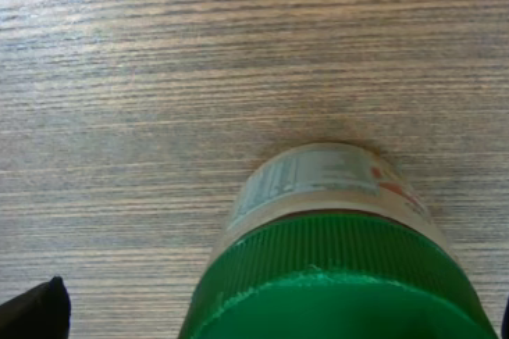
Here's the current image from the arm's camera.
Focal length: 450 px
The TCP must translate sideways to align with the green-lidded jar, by 0.8 cm to the right.
